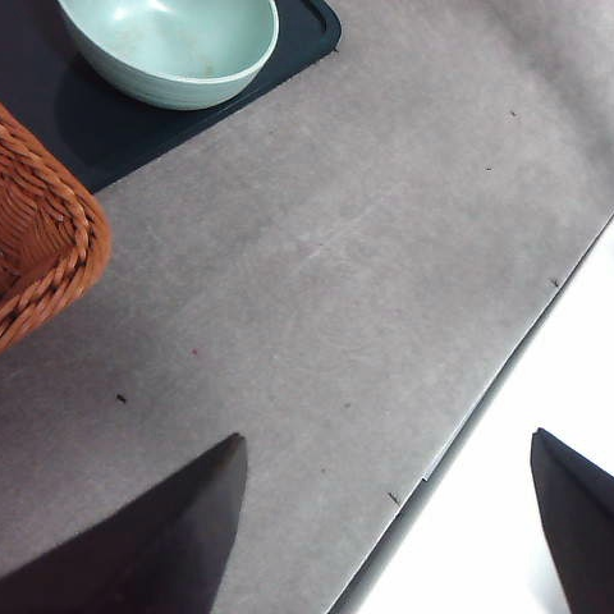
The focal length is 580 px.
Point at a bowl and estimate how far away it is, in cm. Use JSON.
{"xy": [170, 45], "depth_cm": 37.9}
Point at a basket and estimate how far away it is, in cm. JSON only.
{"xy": [23, 243], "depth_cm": 27.8}
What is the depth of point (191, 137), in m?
0.365
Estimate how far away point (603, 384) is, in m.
0.442
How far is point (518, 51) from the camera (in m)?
0.548
